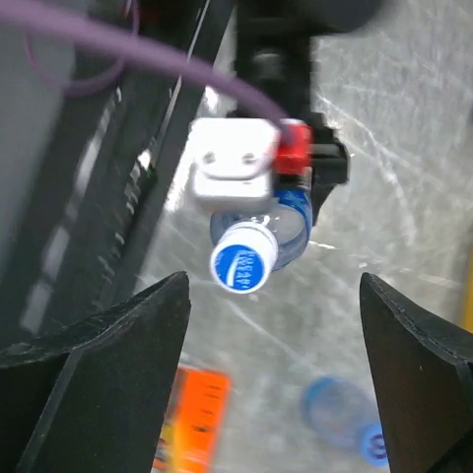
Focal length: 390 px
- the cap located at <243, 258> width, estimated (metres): 0.029
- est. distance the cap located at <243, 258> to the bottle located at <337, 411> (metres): 0.262
